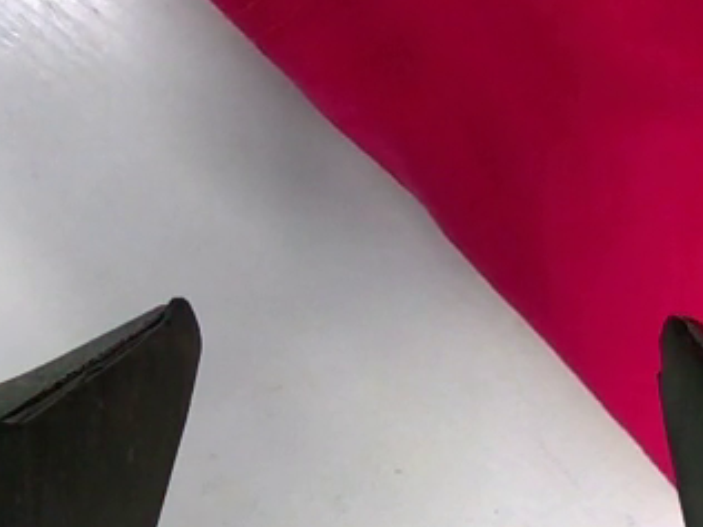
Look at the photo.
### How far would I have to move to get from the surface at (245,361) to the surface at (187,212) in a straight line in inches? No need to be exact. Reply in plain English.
It comes to 2 inches.

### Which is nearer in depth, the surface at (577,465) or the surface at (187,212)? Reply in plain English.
Looks like the surface at (187,212).

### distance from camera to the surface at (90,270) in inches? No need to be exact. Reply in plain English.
It's 9 inches away.

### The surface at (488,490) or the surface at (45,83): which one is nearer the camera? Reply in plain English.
The closer one is the surface at (45,83).

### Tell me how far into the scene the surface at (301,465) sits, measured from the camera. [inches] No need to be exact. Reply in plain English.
Roughly 11 inches from the viewpoint.

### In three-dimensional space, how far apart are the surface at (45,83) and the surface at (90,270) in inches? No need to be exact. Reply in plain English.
Around 2 inches.

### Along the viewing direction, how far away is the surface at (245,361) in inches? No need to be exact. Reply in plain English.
About 10 inches.

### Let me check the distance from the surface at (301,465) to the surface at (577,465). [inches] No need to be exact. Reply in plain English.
Looks like 4 inches.

